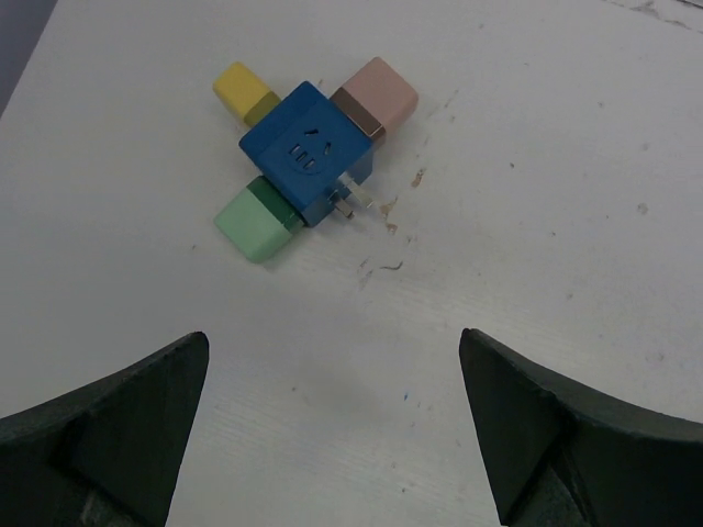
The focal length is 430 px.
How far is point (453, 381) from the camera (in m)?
0.30
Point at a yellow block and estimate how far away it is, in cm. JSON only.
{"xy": [240, 90], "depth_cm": 26.6}
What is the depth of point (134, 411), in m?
0.10
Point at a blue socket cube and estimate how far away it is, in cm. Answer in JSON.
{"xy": [305, 143], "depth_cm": 25.3}
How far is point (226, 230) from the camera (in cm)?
27.5
